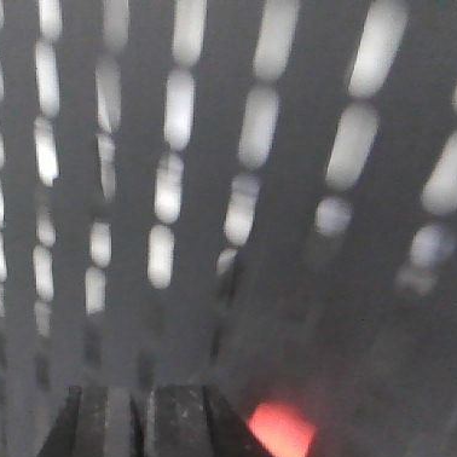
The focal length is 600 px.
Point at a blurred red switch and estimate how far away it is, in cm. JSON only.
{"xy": [283, 437], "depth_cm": 14.2}
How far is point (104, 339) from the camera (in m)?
0.16
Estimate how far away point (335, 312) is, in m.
0.12
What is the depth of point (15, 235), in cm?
16.4
